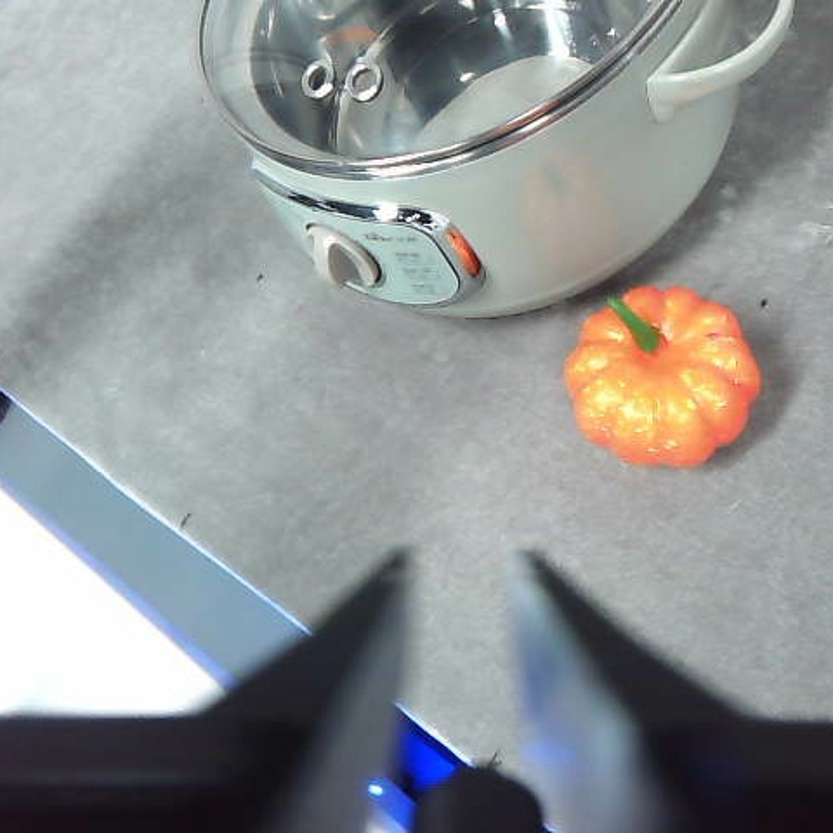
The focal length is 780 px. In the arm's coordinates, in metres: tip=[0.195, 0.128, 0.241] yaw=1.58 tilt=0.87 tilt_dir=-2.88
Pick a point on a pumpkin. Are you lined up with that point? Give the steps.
Pumpkin: pixel (660, 375)
Where the gripper would land if it went straight down: (614, 712)
Gap right in the picture ≈ 0.036 m
Gap up in the picture ≈ 0.126 m
Picture right, in the arm's axes = (cos(yaw), sin(yaw)) = (cos(1.58), sin(1.58)) = (-0.009, 1.000)
Picture up, in the arm's axes = (-sin(yaw), cos(yaw)) = (-1.000, -0.009)
Move = gap right × picture right + gap up × picture up = 0.036 × (-0.009, 1.000) + 0.126 × (-1.000, -0.009) = (-0.126, 0.035) m
Goal = tip + move = (0.195, 0.128) + (-0.126, 0.035) = (0.069, 0.163) m
Length of the move = √((-0.126)² + 0.035²) = 0.131 m
Lined up (within 0.02 m)? 0.131 ≥ 0.02, so no
